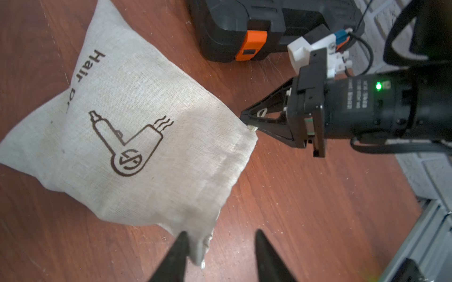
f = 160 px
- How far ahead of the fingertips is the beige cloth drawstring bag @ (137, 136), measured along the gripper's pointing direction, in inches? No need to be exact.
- ~4 in
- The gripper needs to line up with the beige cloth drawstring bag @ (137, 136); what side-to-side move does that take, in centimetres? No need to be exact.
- Left by 10 cm
